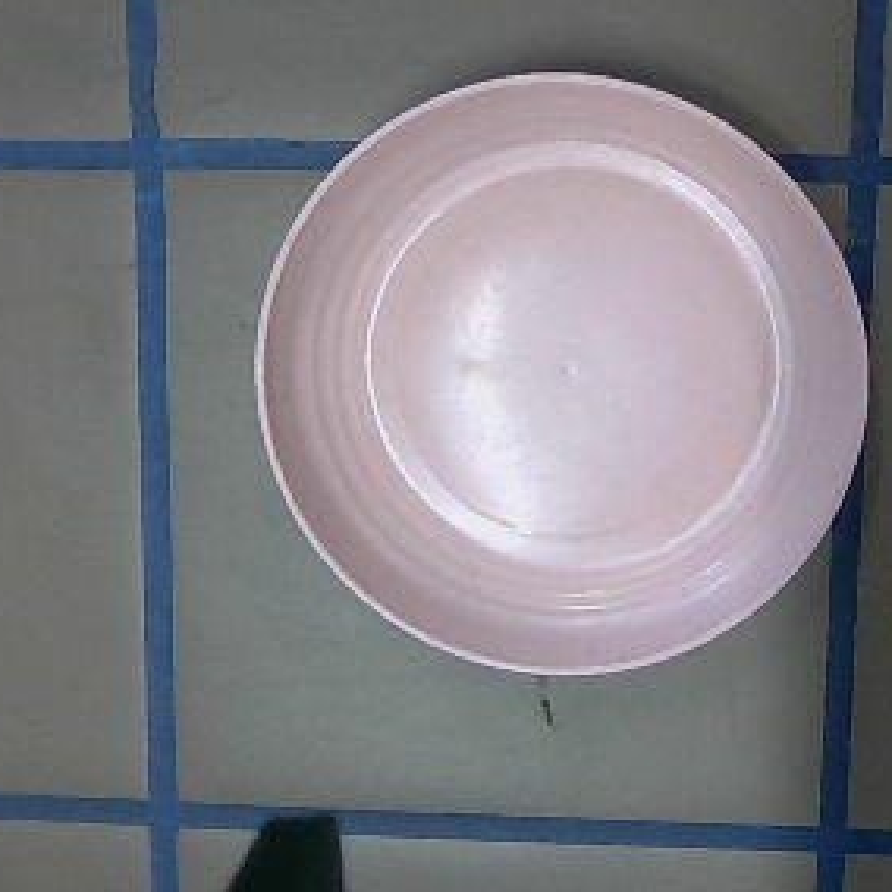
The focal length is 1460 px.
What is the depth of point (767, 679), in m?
0.519
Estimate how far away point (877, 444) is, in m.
0.505
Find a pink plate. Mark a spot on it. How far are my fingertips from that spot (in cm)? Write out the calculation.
Where the fingertips would meet: pixel (777, 842), depth ≈ 16.0 cm
Pink plate: pixel (563, 343), depth ≈ 50.0 cm
Forward = object depth - fingertip depth = 50.0 - 16.0 = 34.0 cm
Right of the fingertips ≈ -4.7 cm
Down from the fingertips ≈ -4.9 cm
Distance = √(forward² + right² + down²) = √(34.0² + (-4.7)² + (-4.9)²) = 34.7 cm
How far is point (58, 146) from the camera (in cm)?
49.6
